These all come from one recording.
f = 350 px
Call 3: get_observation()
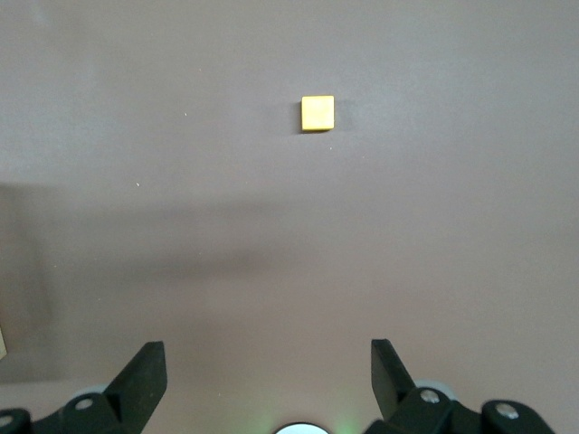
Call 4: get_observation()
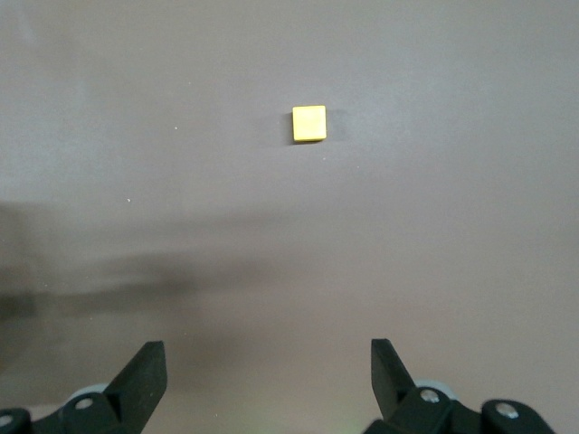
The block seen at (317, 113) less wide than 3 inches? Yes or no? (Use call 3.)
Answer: Yes.
